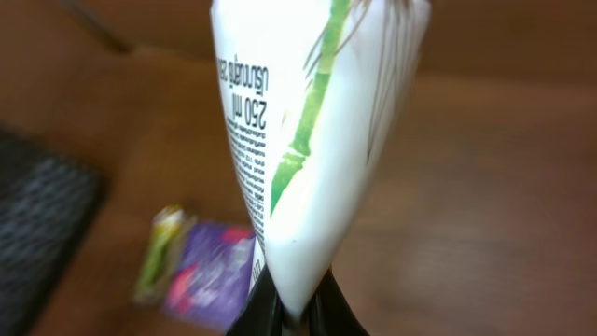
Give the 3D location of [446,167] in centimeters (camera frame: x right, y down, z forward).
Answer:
(21.5, 0.1, 43.2)

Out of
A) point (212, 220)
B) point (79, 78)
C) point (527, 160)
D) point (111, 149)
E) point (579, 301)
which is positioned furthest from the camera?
point (79, 78)

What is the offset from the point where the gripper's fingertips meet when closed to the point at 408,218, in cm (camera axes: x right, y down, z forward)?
(15.7, 3.8, 32.7)

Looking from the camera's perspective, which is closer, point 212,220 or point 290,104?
point 290,104

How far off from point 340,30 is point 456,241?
16.00 inches

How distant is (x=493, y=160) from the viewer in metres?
0.415

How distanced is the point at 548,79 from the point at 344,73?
520 millimetres

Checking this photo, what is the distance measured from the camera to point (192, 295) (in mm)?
417

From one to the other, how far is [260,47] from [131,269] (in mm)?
587

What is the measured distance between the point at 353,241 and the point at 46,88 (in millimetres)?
922

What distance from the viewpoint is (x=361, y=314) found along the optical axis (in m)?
0.395

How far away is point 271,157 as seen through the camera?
6.9 cm

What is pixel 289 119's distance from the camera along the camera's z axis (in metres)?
0.066

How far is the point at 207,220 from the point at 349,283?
0.261 metres

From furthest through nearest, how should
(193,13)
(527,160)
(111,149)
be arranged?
(111,149) > (193,13) > (527,160)

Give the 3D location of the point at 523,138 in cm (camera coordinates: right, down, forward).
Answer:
(31.4, -3.9, 41.3)

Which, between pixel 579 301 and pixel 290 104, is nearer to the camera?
pixel 290 104

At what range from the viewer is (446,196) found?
41.7 centimetres

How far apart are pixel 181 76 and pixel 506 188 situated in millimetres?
664

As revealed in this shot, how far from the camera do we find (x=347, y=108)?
0.065 m

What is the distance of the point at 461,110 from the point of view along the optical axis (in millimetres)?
456

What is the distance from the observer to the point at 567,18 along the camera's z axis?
0.354m

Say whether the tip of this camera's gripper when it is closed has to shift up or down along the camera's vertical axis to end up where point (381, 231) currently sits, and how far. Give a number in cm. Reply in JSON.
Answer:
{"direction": "down", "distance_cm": 5.6}

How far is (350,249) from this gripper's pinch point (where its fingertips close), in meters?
0.355

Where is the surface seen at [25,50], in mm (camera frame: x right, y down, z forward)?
(-687, -294, 763)

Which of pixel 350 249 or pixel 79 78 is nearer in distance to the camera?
pixel 350 249

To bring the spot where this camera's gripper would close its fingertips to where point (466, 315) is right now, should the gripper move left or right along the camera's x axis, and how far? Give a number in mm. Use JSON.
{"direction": "right", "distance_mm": 204}
